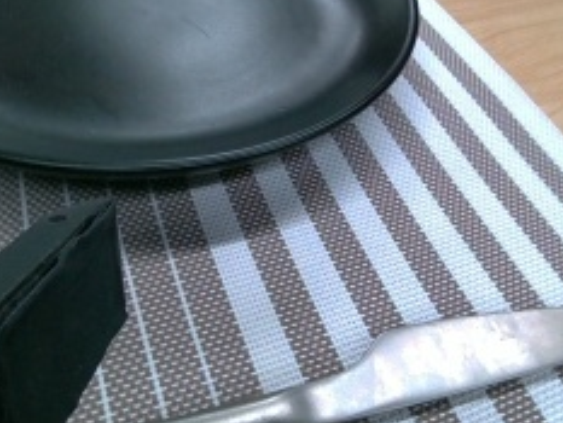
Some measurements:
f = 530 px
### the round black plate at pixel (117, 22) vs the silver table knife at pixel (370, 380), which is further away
I think the round black plate.

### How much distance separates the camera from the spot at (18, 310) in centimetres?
Depth: 6.6 cm.

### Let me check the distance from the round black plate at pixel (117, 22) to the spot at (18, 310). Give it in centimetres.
Close to 17.7 cm.

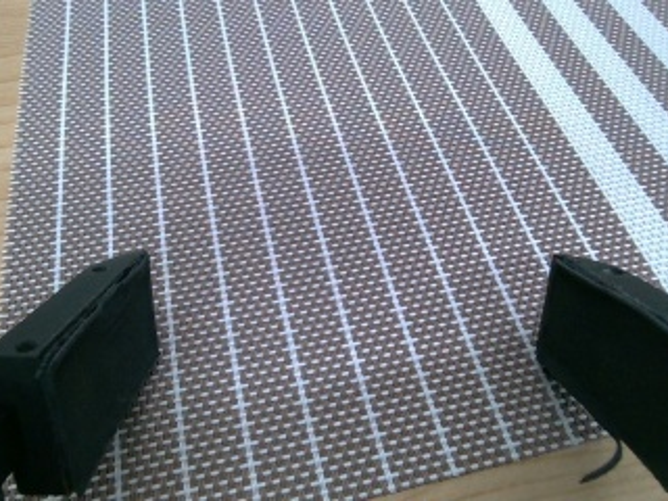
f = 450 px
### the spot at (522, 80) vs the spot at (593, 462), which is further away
I think the spot at (522, 80).

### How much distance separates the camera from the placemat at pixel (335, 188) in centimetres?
Depth: 12.0 cm.

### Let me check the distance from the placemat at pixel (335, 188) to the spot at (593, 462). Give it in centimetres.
Close to 8.3 cm.

